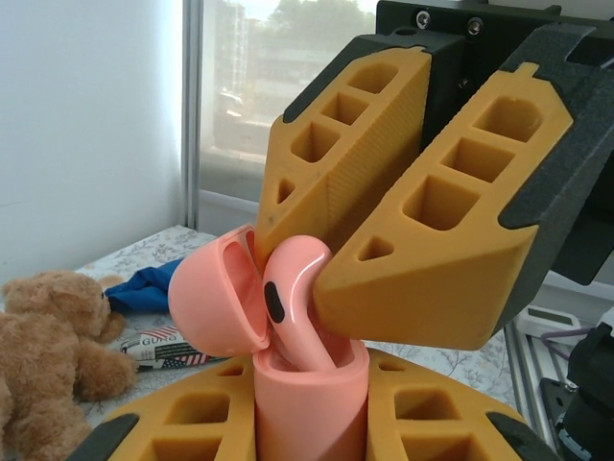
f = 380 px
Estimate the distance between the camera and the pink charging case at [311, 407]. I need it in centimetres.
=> 6.0
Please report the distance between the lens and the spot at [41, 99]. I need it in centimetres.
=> 56.6
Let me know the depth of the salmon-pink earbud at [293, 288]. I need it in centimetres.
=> 7.1
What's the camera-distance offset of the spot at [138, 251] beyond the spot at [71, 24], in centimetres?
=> 16.1
